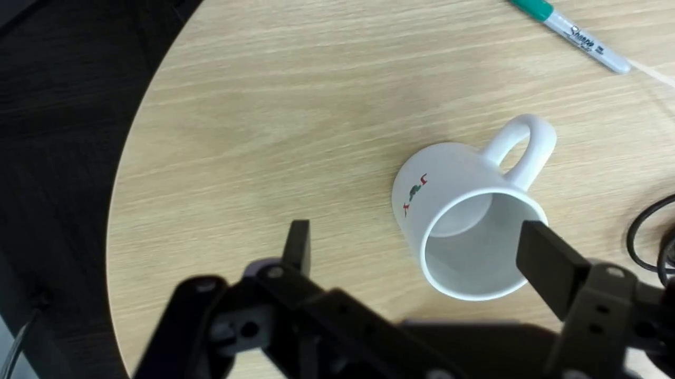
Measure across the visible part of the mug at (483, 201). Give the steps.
True span ≈ 12.1 cm
Opposite edges: (465, 145), (514, 290)
Span in pixels = √((514 − 465)² + (290 − 145)²) = 153 px
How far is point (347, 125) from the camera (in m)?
0.338
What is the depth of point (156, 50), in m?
1.011
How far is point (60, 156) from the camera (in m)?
1.107
